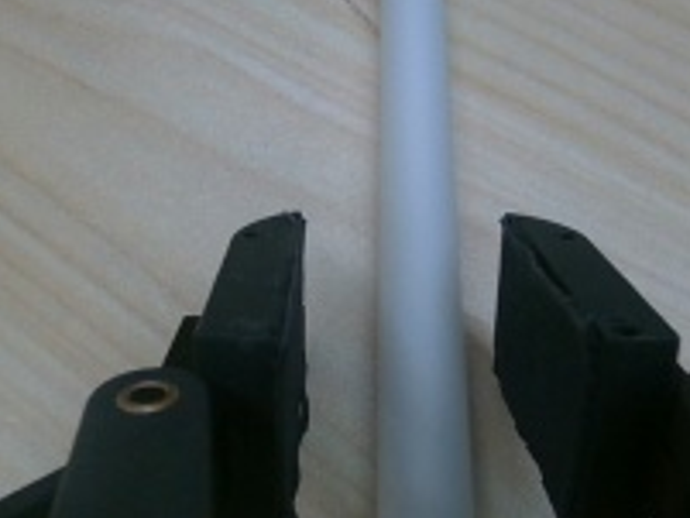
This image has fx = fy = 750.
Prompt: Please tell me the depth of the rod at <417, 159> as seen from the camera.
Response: 12.2 cm

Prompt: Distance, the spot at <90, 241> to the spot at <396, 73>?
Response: 5.9 cm

